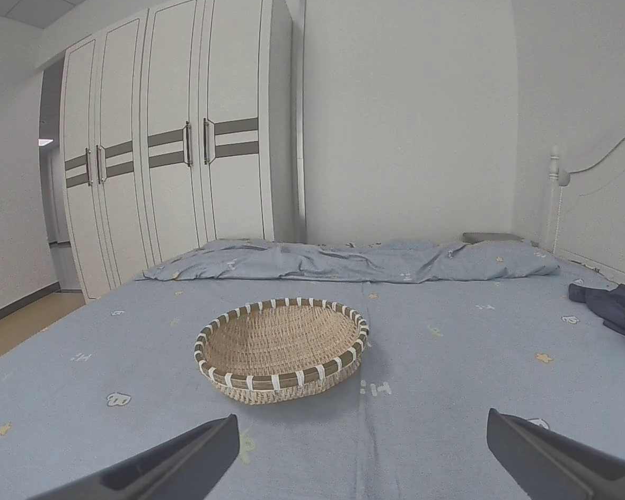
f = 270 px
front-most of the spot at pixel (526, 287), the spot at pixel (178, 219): the spot at pixel (526, 287)
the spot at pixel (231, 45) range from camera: 129 centimeters
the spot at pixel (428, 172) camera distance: 176 centimeters
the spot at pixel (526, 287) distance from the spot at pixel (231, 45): 173 centimeters
